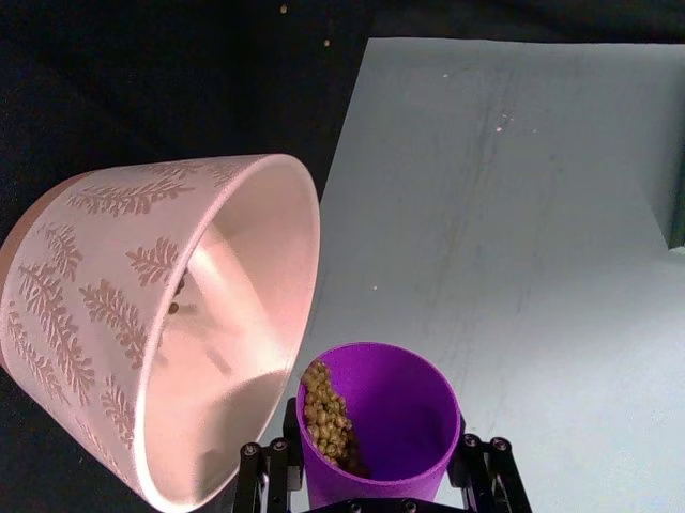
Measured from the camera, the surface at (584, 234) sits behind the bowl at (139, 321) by 58.1 cm.
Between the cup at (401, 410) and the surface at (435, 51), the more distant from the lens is the surface at (435, 51).
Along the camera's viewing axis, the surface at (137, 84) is 17.7 cm out.
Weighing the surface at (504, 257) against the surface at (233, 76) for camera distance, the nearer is the surface at (233, 76).
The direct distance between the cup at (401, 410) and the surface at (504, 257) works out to 59.2 cm.
